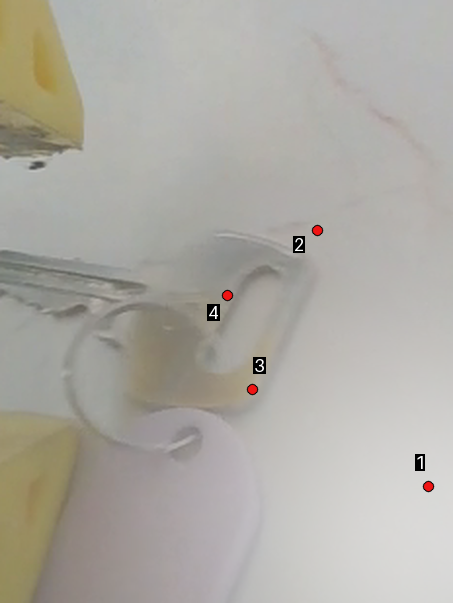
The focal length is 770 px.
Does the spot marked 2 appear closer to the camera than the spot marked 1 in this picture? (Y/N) N
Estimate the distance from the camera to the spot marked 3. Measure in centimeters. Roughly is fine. 8 cm
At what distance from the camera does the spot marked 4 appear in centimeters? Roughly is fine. 9 cm
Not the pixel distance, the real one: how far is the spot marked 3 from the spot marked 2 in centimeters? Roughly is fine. 2 cm
